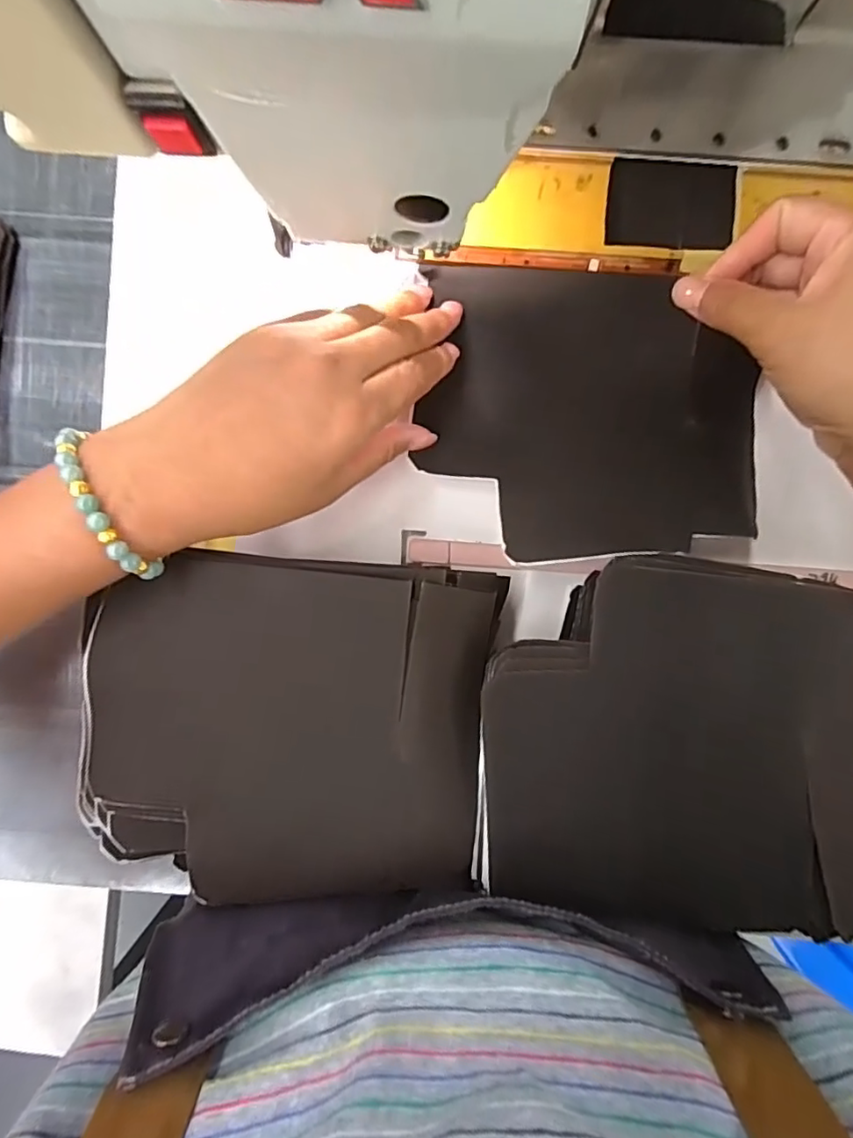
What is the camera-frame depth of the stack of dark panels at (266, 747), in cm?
24.9
